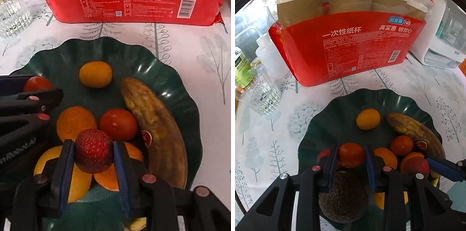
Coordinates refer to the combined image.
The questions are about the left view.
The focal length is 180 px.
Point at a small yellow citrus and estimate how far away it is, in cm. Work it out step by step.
Location: (95, 74)
Edges: (78, 74), (112, 74)
Size in pixels = 112 - 78 = 34 px
Actual size ≈ 3.8 cm
Distance = focal length * actual size / size in pixels = 180 * 3.8 / 34 = 20.1 cm
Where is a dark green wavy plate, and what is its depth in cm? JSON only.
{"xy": [63, 60], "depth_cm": 22.7}
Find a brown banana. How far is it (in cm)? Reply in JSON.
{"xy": [155, 127], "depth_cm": 14.5}
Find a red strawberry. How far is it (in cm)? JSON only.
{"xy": [93, 150], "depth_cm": 11.2}
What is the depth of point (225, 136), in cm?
16.4
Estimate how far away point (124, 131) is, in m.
0.157
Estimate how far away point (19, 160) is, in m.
0.076
